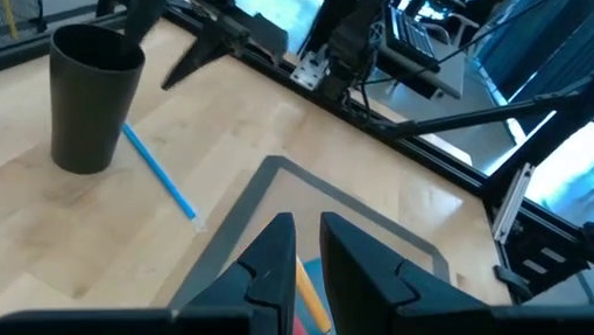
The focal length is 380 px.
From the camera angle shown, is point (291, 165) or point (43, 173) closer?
point (43, 173)

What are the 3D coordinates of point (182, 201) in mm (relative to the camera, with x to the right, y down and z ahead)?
(-125, 37, 404)

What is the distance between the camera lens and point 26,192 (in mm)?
330

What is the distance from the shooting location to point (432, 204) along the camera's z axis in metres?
0.657

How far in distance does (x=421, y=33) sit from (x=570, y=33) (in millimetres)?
4124

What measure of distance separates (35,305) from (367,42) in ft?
1.938

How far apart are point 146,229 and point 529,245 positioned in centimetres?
74.0

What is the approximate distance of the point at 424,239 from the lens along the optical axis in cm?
57.0

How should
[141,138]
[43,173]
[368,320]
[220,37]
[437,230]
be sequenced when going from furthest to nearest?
[437,230] → [141,138] → [43,173] → [220,37] → [368,320]

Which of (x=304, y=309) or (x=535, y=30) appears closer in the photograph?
(x=304, y=309)

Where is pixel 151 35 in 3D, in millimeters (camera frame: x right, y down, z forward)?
(-256, -232, 642)

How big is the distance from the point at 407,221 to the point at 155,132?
386 mm

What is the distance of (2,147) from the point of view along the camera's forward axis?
34.9 centimetres

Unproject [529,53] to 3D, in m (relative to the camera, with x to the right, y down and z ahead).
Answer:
(2.754, -1.362, 4.630)

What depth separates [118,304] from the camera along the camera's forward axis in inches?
11.86

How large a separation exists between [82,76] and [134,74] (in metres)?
0.042

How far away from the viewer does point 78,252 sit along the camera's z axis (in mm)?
315

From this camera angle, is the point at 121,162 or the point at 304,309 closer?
the point at 304,309

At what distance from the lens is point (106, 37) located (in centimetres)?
34.5

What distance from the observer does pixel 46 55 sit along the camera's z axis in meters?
0.475

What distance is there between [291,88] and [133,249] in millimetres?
473

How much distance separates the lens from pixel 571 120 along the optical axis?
0.643m

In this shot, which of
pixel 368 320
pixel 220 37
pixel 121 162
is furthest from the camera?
pixel 121 162
